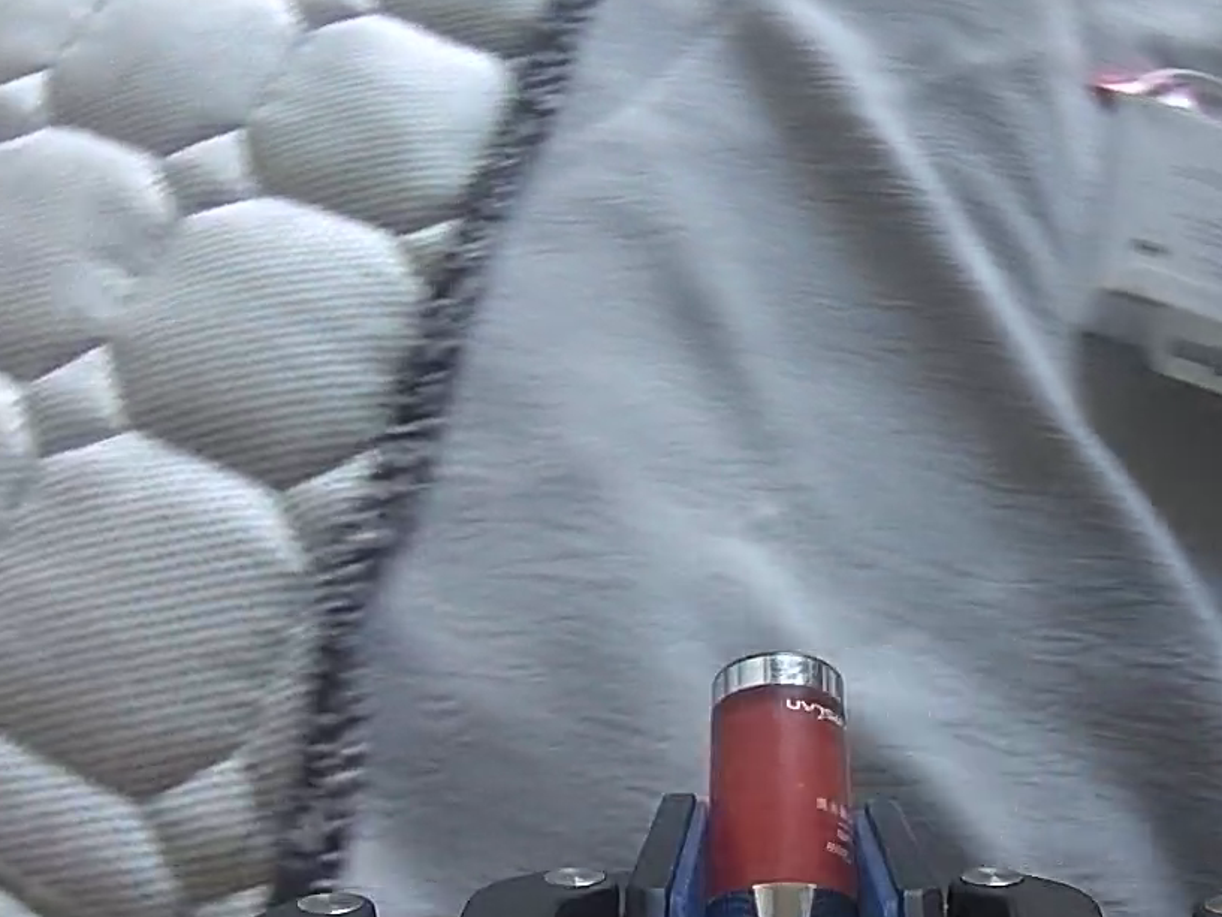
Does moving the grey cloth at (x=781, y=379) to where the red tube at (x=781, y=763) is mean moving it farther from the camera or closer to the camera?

Closer

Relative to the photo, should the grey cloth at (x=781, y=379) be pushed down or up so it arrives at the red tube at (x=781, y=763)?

Down

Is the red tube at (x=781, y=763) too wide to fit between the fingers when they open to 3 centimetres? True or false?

False

